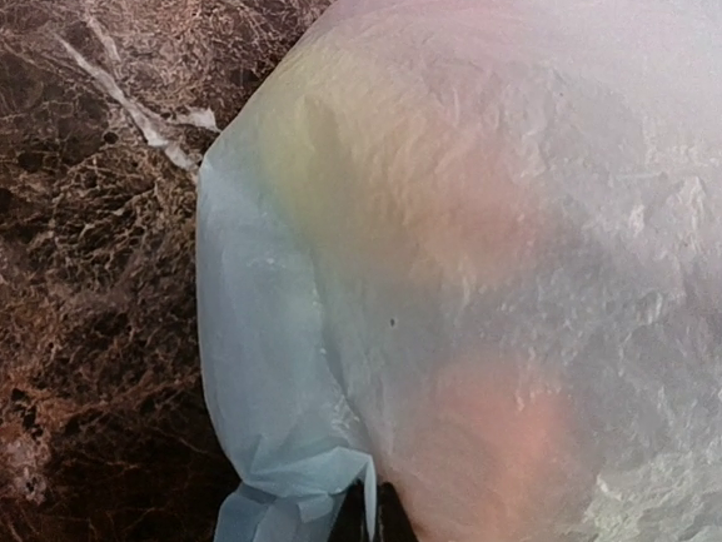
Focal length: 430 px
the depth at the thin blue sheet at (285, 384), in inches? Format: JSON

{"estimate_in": 3.8}

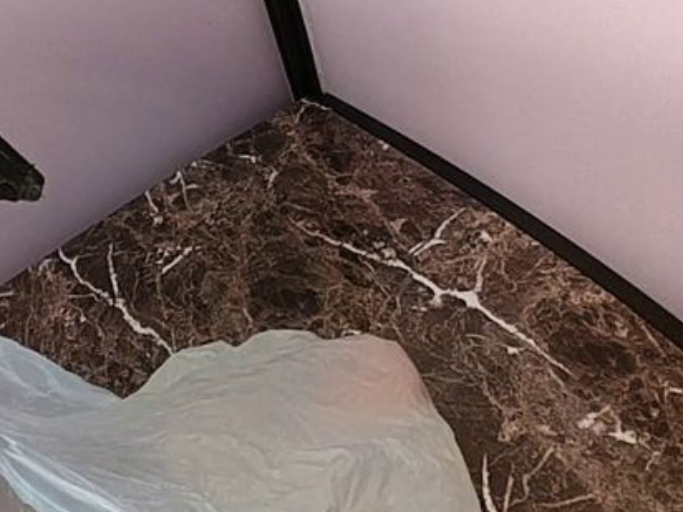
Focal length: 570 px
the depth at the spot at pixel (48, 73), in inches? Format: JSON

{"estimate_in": 20.5}

